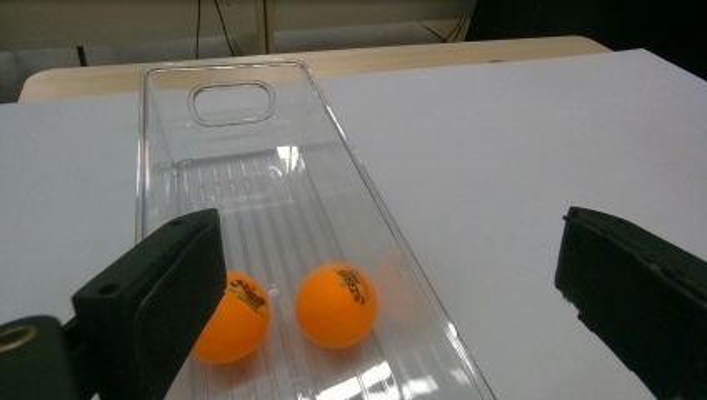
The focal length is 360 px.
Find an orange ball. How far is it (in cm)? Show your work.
Position in the image: (337, 299)
Edge pixels: (335, 264), (335, 347)
Span in the image = 347 - 264 = 83 px
True span ≈ 3.8 cm
Distance = focal length × true span / span in the image = 360 × 3.8 / 83 = 16.5 cm
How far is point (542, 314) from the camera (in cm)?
21.7
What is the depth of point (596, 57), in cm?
50.8
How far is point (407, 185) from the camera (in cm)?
28.1
